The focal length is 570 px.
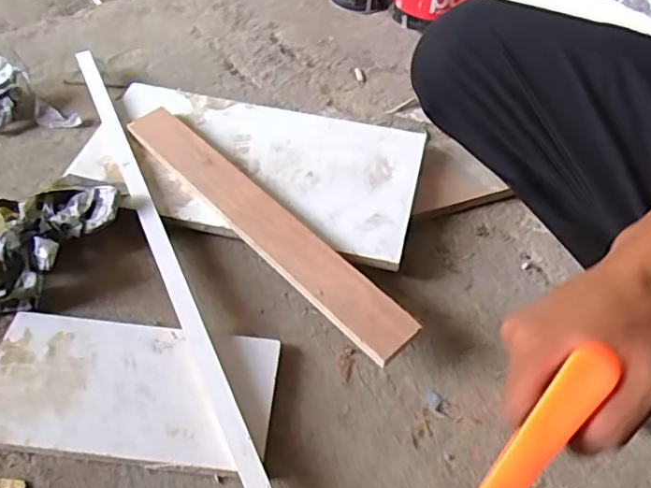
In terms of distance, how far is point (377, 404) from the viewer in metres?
0.565

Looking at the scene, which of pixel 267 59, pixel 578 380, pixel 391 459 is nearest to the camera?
pixel 578 380

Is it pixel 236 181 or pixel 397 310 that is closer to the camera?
pixel 397 310

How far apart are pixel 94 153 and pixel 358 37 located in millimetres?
520

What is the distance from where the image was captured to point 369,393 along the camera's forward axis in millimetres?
572

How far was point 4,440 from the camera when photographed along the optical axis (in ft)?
1.614

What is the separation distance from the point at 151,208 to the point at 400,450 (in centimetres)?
38.2

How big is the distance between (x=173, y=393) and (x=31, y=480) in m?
0.138

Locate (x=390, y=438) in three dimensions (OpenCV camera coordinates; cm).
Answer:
(6.3, 18.8, 54.2)

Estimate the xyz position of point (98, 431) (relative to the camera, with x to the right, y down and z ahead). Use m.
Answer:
(-0.202, 0.167, 0.502)

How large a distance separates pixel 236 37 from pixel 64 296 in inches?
22.21

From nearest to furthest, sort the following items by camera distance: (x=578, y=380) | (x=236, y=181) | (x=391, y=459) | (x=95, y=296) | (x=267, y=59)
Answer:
(x=578, y=380)
(x=391, y=459)
(x=95, y=296)
(x=236, y=181)
(x=267, y=59)

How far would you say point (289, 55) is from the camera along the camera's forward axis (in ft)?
3.129

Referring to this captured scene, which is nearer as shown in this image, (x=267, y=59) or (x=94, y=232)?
(x=94, y=232)

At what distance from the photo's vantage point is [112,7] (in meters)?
0.975

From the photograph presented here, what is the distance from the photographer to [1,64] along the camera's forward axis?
2.566 ft

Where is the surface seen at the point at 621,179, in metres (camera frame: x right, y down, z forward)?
(0.228, -0.049, 0.436)

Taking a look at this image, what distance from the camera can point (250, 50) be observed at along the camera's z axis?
3.132 feet

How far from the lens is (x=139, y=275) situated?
0.641 meters

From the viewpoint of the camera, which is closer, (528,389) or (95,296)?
(528,389)

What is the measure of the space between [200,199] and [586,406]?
1.692 feet

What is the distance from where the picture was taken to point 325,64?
3.099ft

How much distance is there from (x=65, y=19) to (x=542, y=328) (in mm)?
965
